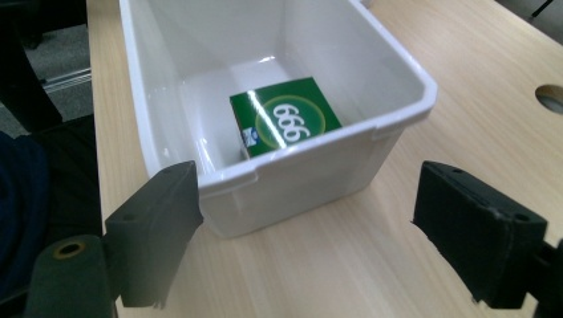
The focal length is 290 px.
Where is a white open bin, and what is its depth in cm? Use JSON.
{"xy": [319, 170], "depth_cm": 19.6}
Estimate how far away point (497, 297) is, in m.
0.069
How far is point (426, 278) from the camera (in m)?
0.236
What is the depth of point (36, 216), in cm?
32.8
